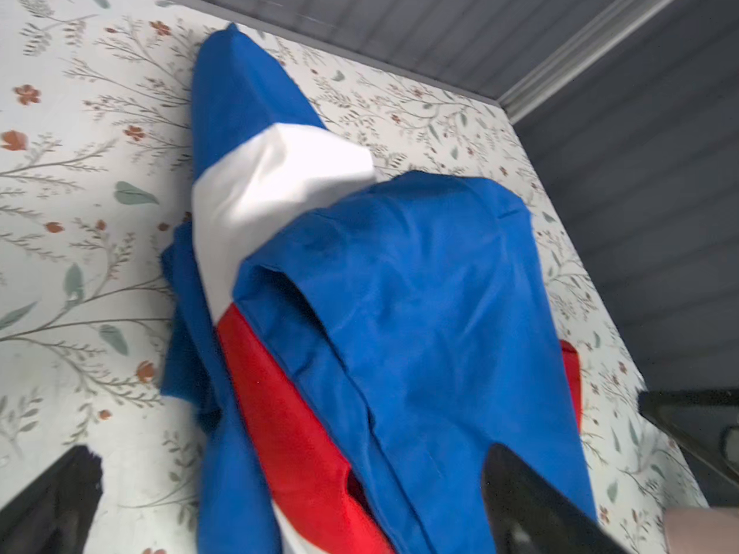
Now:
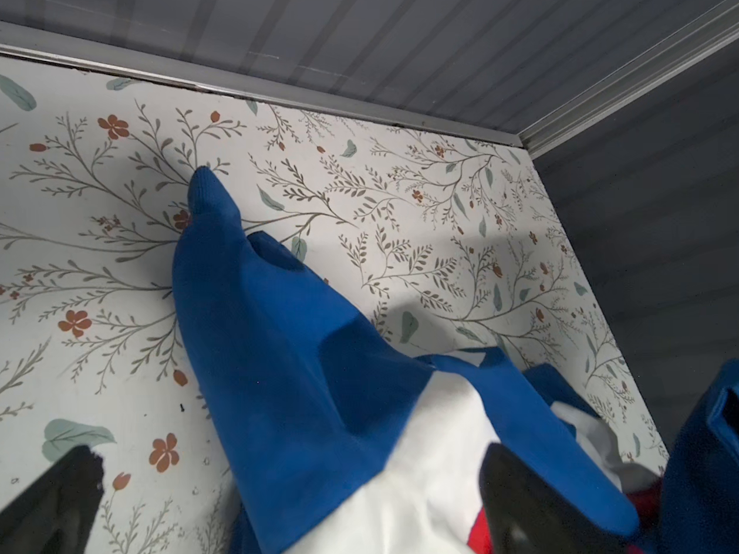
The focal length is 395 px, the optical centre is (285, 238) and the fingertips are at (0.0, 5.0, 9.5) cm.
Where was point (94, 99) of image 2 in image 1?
[147, 9]
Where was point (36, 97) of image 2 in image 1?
[109, 1]
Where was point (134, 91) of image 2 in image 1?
[175, 10]
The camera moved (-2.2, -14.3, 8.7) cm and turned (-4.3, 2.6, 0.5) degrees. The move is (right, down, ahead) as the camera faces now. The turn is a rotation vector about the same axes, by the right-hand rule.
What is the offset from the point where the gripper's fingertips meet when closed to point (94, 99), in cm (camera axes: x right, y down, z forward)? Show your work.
Same point in image 1: (147, 9)
Lens distortion: small, but non-square pixels can throw off triangulation
Depth ≈ 26.7 cm
Right of the camera ≈ -12.9 cm
Down from the camera ≈ -8.8 cm
Offset = (right, down, depth) - fingertips = (-12.9, -8.8, 26.7) - (0.0, 5.0, 9.5) = (-12.9, -13.8, 17.2) cm
If I closed now, would that point be between the fingertips? no
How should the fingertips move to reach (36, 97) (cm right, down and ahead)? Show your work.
Same point in image 1: (109, 1)
Lens distortion: small, but non-square pixels can throw off triangulation
Depth ≈ 24.7 cm
Right of the camera ≈ -15.6 cm
Down from the camera ≈ -8.3 cm
Offset = (right, down, depth) - fingertips = (-15.6, -8.3, 24.7) - (0.0, 5.0, 9.5) = (-15.6, -13.3, 15.2) cm
If I closed now, would that point be between the fingertips? no
